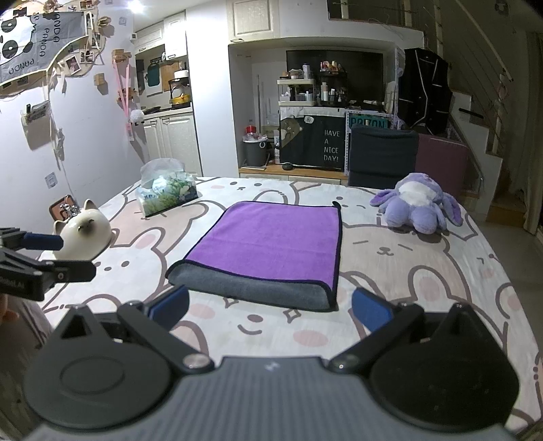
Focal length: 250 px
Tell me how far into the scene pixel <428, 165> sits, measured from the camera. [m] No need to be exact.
Looks like 1.64 m.
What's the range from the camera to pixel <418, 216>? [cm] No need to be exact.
The camera is 49 cm from pixel <418, 216>.
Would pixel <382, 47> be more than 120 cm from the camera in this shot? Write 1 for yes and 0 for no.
1
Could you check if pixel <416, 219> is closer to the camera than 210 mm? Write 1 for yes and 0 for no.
0
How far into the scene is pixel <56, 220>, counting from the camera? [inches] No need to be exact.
Close to 18 in.
